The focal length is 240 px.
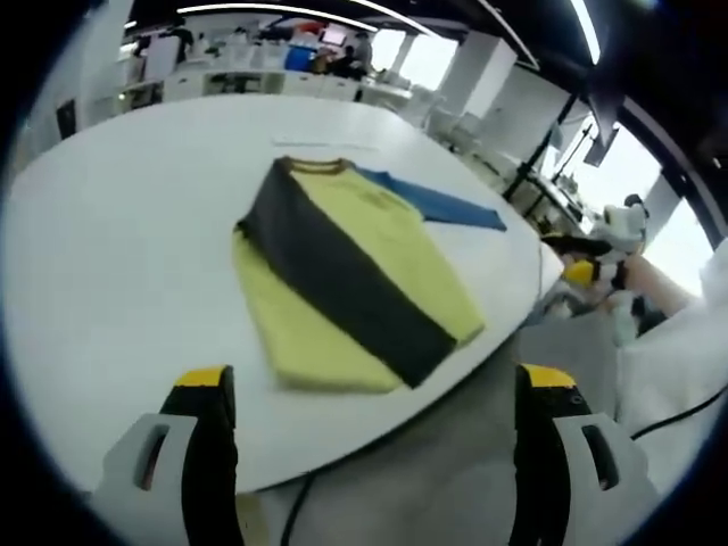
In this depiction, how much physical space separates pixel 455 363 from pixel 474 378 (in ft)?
0.131

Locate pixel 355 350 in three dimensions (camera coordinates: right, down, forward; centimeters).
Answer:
(-1.8, 8.4, 23.2)

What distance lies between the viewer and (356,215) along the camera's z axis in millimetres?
381

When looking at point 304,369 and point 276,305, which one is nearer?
point 304,369

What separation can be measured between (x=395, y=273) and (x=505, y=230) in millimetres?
428

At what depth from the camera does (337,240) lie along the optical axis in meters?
0.327

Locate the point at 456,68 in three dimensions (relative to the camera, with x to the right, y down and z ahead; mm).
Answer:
(1535, -3657, 3135)

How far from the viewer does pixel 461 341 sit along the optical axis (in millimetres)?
283

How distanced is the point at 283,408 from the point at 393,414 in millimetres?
102

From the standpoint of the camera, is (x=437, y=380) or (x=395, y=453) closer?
(x=395, y=453)

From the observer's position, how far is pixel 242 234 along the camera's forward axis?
273mm

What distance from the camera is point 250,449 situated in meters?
0.136

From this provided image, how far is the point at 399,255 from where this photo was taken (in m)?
0.351

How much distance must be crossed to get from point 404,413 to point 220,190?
39.9 centimetres

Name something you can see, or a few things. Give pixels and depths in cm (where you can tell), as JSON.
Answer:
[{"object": "blue sleeve", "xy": [438, 205], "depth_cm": 51.0}, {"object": "grey band", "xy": [329, 279]}]

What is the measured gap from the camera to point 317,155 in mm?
492

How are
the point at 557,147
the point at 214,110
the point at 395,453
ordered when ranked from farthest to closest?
the point at 557,147 > the point at 214,110 > the point at 395,453

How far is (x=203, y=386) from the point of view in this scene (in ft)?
0.237
